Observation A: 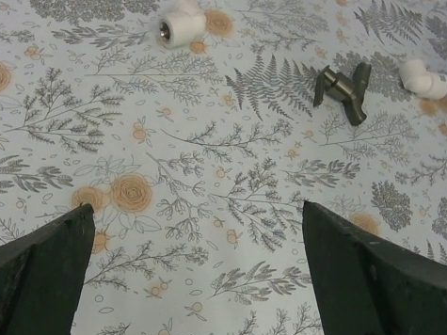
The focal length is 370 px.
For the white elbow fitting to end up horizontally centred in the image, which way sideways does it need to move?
left

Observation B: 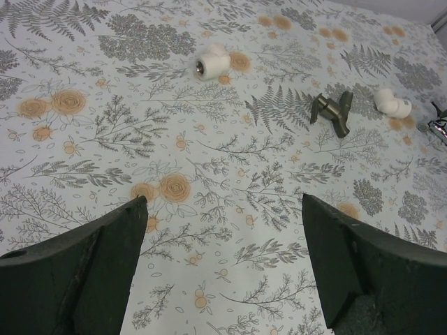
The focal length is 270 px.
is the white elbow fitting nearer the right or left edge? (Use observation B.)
right

